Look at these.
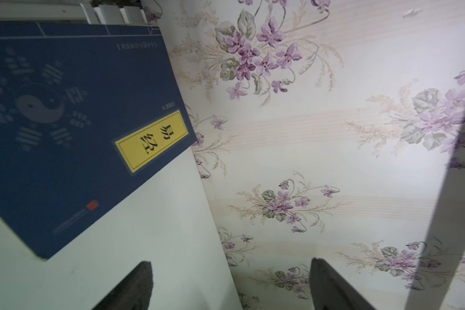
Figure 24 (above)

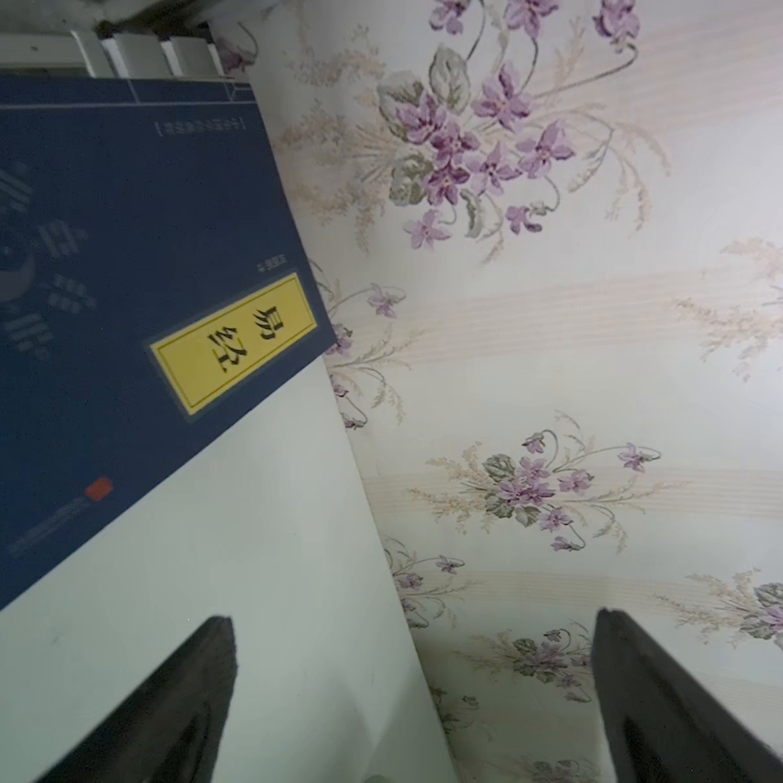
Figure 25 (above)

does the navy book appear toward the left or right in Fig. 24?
Left
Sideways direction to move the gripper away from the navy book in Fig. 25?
Right
